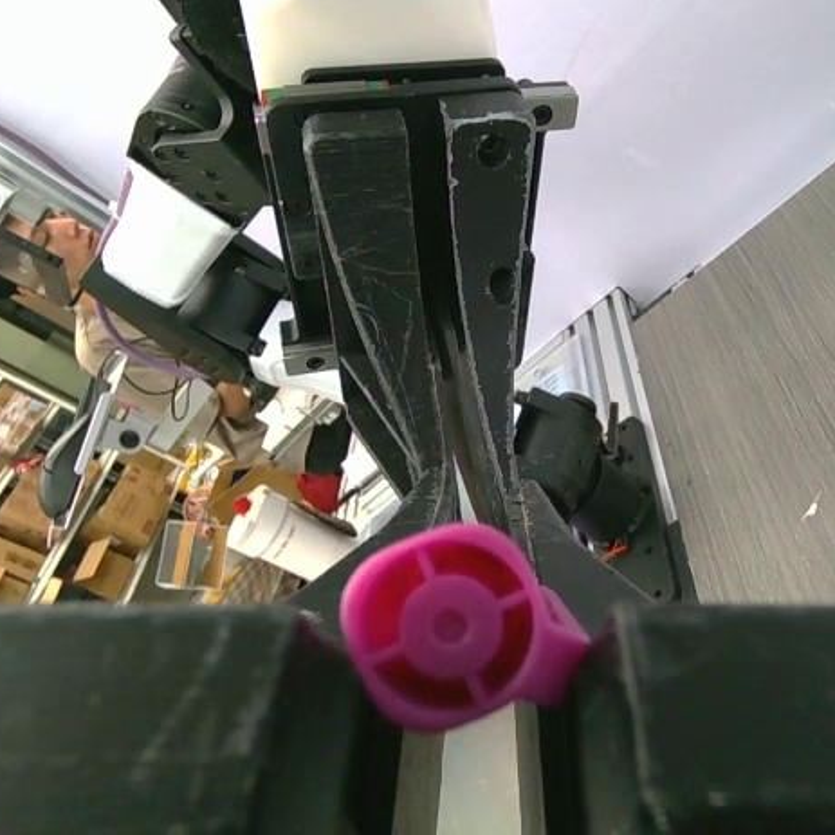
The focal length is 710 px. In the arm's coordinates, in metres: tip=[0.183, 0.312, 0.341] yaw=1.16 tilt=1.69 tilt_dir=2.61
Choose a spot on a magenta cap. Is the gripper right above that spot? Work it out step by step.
Magenta cap: at (453, 632)
Where the gripper would land: right of the image
Gap right in the image: about 0.042 m, ignoring height (the point only appears left of the landing spot because of the viewpoint)
Gap up in the image: about -0.071 m
Image right, in the arm's axes = (cos(yaw), sin(yaw)) = (cos(1.16), sin(1.16)) = (0.399, 0.917)
Image up, in the arm's axes = (-sin(yaw), cos(yaw)) = (-0.917, 0.399)
Move = gap right * image right + gap up * image up = 0.042 * (0.399, 0.917) + (-0.071) * (-0.917, 0.399) = (0.082, 0.010) m
Goal = tip + move = (0.183, 0.312) + (0.082, 0.010) = (0.265, 0.322) m
Length of the move = sqrt(0.082^2 + 0.010^2) = 0.083 m
Lined up (within 0.02 m)? 0.083 >= 0.02, so no
